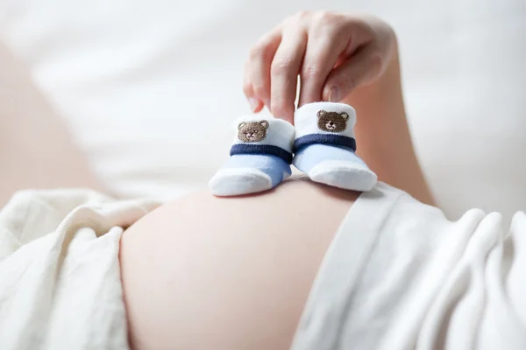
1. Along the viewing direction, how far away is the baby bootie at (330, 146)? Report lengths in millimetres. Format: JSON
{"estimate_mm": 653}
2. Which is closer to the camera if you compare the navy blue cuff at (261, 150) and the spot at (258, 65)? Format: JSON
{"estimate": "navy blue cuff at (261, 150)"}
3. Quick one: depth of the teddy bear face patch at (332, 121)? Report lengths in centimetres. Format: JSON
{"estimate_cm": 66.0}
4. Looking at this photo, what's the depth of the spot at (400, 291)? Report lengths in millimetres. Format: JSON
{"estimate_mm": 554}
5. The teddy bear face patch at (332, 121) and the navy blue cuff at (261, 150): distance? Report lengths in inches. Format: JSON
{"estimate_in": 2.6}
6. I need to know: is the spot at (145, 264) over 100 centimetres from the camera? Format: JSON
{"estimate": false}
